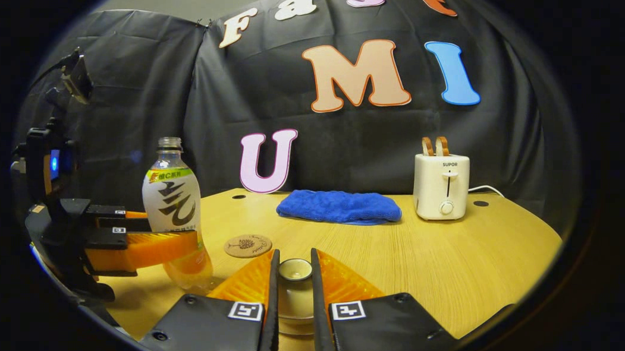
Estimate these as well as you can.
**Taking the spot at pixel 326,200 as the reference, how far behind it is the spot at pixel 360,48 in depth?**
7.9 cm

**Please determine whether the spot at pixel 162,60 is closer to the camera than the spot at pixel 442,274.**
Nope

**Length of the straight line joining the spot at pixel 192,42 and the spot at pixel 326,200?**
152.3 cm

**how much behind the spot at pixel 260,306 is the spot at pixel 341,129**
63.0 cm

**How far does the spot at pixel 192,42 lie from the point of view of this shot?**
85.2 cm

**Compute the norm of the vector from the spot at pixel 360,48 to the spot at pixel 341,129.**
40.8 cm

